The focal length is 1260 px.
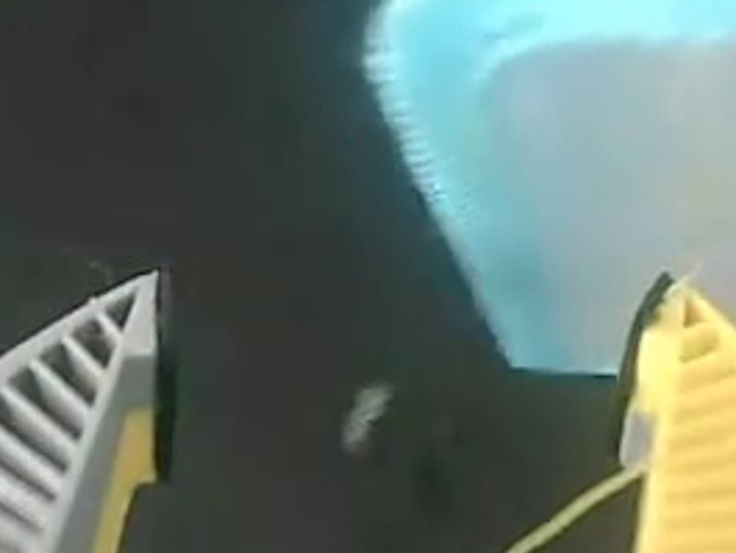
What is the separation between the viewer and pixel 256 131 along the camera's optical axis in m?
0.37

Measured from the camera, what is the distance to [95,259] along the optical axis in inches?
14.83

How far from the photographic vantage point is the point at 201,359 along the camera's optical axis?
352 mm

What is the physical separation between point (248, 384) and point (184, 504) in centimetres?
3.5

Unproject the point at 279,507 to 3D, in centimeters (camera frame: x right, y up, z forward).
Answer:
(-2.3, -5.8, 32.9)

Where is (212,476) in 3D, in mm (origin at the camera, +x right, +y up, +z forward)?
(-41, -52, 340)

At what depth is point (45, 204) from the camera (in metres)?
0.39

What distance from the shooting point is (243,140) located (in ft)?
1.21

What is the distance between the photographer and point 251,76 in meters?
0.38

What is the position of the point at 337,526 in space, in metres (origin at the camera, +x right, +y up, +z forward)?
(-0.008, -0.060, 0.321)

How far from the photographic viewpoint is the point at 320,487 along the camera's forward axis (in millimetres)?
326

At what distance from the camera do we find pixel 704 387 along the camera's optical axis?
0.410 ft

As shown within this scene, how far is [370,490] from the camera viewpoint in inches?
12.57
